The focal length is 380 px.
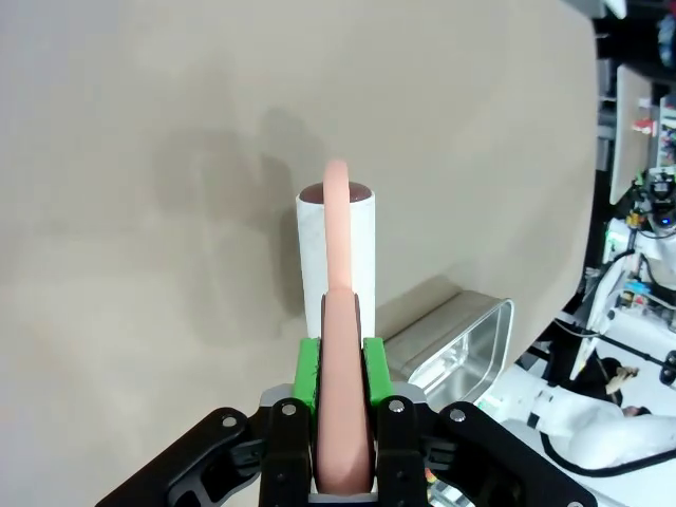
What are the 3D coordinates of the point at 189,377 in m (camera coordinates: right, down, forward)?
(-0.096, 0.077, 0.229)

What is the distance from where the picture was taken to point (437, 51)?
0.285 metres

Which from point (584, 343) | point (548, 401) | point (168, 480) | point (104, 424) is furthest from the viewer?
point (584, 343)

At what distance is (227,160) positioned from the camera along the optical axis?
208 mm

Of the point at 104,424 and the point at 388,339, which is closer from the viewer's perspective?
the point at 104,424

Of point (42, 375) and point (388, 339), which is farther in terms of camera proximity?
point (388, 339)

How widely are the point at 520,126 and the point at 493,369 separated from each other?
29.3 centimetres

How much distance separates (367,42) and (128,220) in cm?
19.5

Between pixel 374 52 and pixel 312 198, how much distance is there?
0.445 ft

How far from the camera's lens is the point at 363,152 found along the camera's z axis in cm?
26.7

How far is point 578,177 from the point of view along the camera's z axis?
1.924 feet

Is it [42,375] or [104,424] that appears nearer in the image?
[42,375]

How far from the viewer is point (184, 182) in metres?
0.196

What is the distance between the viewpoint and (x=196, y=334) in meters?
0.226

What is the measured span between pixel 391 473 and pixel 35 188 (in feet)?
0.636

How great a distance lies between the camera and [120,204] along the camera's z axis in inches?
6.97

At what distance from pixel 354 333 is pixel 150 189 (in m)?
0.131

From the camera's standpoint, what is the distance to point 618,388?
1.864 m

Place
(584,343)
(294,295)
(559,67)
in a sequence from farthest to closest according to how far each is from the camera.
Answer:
(584,343) → (559,67) → (294,295)

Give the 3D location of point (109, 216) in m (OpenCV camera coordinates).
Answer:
(-0.118, -0.022, 0.174)

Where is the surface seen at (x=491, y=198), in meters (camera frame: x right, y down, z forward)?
(0.171, -0.068, 0.398)

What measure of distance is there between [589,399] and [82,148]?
0.963 meters

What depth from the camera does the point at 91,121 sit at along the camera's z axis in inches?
6.09
